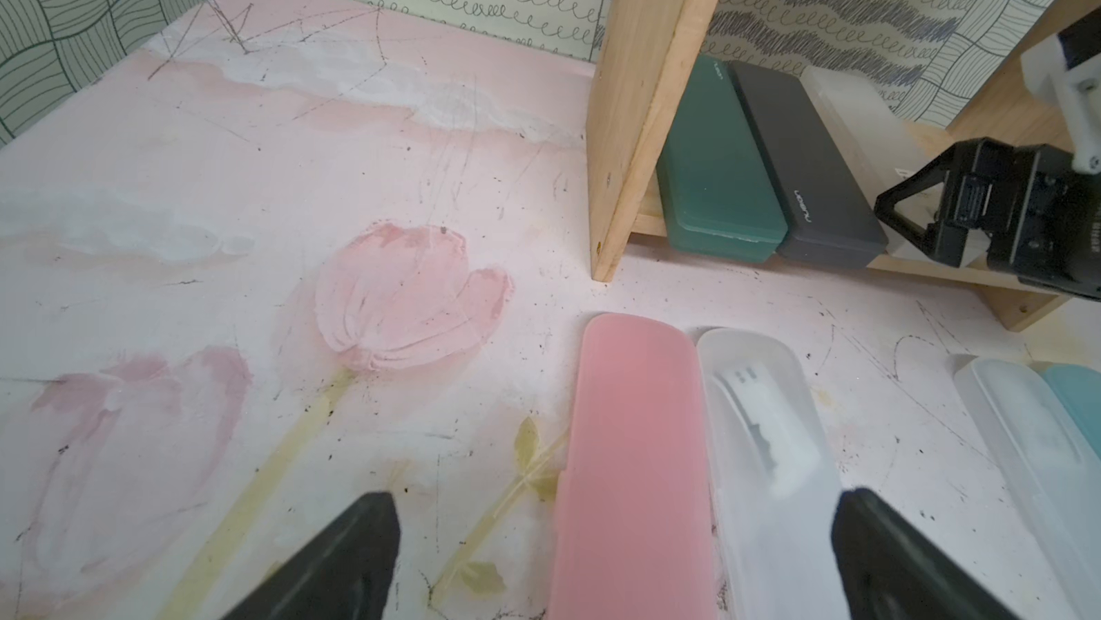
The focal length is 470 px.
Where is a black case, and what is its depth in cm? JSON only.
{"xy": [834, 237], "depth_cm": 28.5}
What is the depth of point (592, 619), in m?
0.195
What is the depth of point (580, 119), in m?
0.459
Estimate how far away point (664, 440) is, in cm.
25.4
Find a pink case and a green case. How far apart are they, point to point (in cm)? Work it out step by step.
Pink case: pixel (631, 612), depth ~ 20.0 cm
Green case: pixel (718, 197), depth ~ 28.0 cm
Gap across the image ~ 18.4 cm
Depth gap = 28.0 - 20.0 = 8.0 cm
Straight-line distance = sqrt(gap across the image**2 + depth gap**2) = sqrt(18.4**2 + 8.0**2) = 20.1 cm
